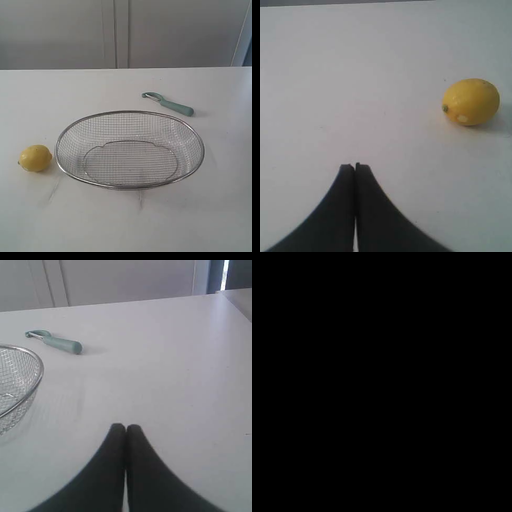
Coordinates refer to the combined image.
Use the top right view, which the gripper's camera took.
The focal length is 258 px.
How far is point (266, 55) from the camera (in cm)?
47.4
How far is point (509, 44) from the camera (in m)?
0.467
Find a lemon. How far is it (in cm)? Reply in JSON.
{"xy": [471, 101], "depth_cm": 28.6}
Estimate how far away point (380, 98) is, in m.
0.368
